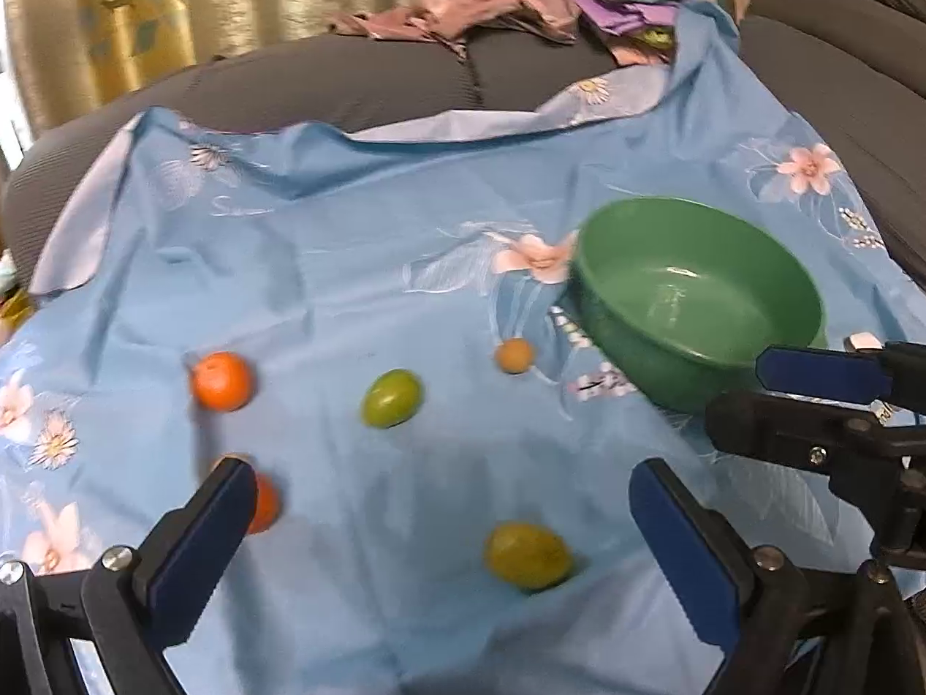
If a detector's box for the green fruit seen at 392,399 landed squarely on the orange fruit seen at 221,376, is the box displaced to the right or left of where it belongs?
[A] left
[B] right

A

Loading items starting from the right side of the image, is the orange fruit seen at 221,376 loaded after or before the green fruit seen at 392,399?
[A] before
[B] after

B

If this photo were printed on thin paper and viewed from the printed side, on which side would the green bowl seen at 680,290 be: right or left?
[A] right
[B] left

A

